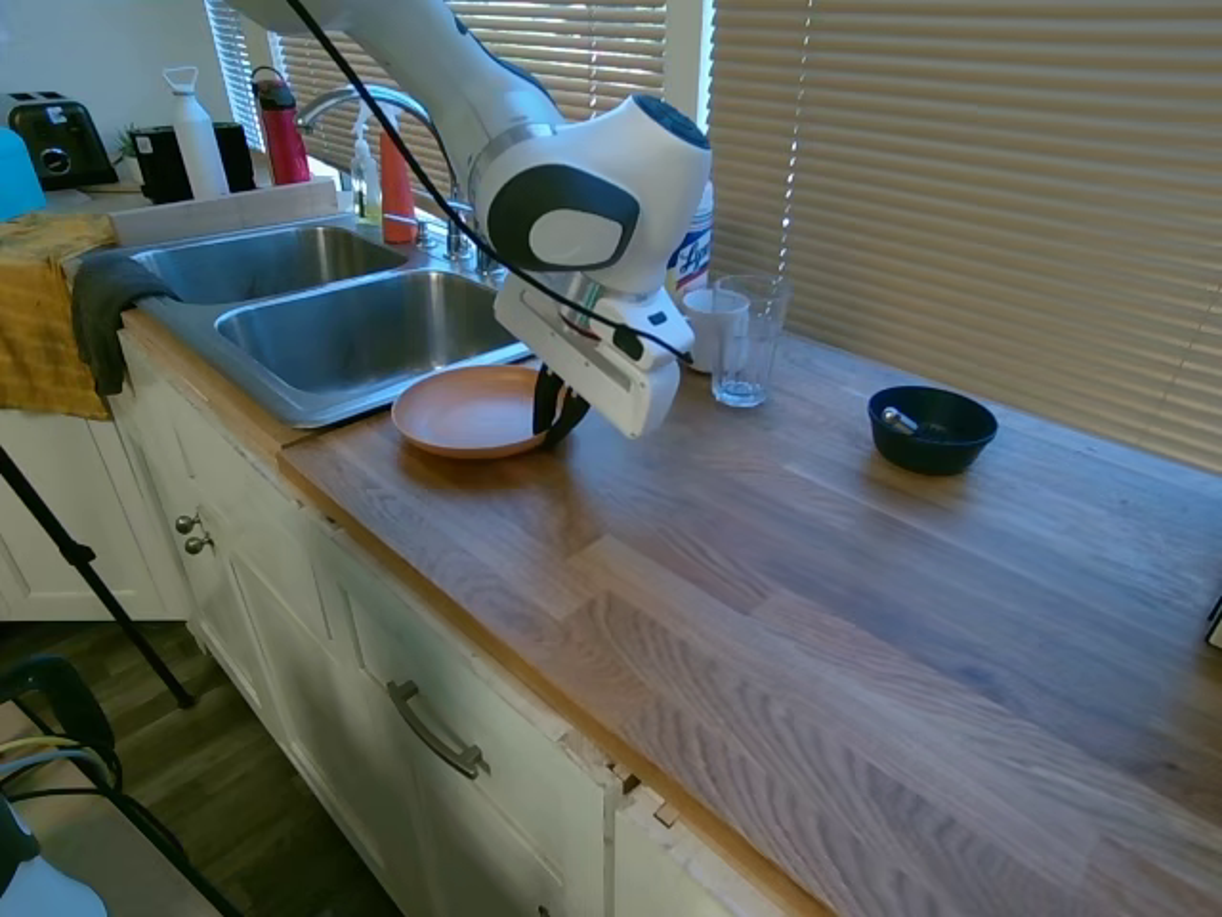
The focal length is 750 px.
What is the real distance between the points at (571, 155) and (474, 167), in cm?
7.4
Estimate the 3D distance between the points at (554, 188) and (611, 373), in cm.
19.4
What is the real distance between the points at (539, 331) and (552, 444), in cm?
11.7
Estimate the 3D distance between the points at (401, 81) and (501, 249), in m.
0.137
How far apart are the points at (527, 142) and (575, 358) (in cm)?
20.9
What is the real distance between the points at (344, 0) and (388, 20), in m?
0.114
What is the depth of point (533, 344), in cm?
70.2
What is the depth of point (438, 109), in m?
0.554
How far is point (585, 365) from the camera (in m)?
0.670
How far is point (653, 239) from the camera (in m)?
0.567
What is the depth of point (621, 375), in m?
0.650
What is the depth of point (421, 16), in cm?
49.3
